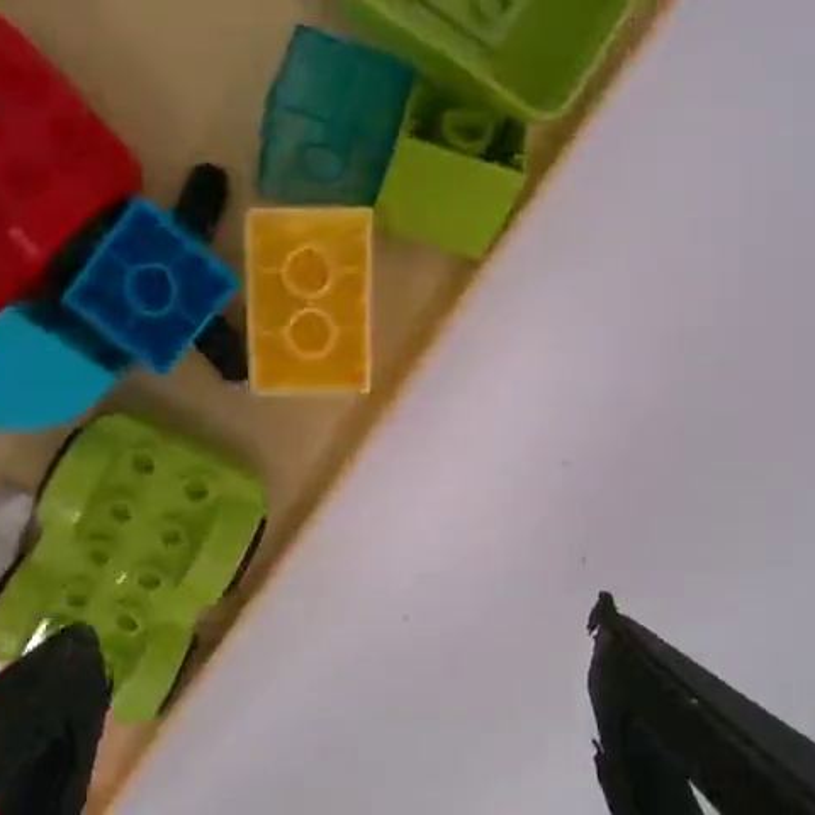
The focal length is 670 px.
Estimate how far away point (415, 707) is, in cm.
23.7
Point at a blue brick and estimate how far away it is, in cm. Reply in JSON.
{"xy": [151, 286], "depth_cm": 17.0}
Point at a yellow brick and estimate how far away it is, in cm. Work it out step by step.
Pixel: (309, 303)
Endpoints: (308, 207), (308, 393)
Size in the image = 393 - 207 = 186 px
Actual size ~ 4.8 cm
Distance = focal length * actual size / size in the image = 670 * 4.8 / 186 = 17.3 cm
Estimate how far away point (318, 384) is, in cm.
18.0
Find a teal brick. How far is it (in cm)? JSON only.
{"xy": [331, 121], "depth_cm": 16.9}
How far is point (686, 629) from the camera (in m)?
0.229
